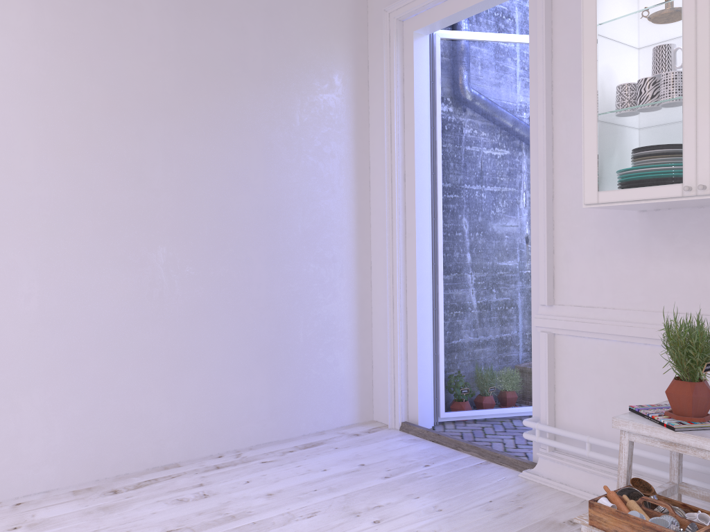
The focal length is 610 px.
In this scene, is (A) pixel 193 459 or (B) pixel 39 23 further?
(A) pixel 193 459

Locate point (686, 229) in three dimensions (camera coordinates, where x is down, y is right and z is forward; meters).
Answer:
(-0.14, 1.27, 2.36)

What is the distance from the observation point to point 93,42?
294 cm

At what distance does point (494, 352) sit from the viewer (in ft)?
12.7

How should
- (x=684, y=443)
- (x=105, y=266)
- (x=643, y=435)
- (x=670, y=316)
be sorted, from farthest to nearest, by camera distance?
1. (x=105, y=266)
2. (x=670, y=316)
3. (x=643, y=435)
4. (x=684, y=443)

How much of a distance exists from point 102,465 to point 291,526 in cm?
112

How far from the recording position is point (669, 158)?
6.59ft

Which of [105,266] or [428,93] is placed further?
[428,93]

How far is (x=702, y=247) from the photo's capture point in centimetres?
231

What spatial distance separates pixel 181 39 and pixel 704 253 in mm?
2638

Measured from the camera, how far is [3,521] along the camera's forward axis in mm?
2519

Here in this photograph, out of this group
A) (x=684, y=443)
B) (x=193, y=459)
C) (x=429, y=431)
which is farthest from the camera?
(x=429, y=431)

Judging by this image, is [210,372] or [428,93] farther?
[428,93]

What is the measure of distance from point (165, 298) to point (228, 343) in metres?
0.43

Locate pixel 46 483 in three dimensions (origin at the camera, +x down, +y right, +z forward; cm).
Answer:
(100, -142, 283)

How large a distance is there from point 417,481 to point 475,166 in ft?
6.39

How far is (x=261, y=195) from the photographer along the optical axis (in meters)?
3.47

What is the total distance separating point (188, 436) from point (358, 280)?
4.51 feet

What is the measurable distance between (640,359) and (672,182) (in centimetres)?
85

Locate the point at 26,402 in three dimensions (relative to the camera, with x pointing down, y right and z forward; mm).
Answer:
(619, -1486, 2778)

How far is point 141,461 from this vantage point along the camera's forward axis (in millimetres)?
3086

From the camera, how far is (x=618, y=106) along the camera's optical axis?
2150mm

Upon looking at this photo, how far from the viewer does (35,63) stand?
2788 millimetres
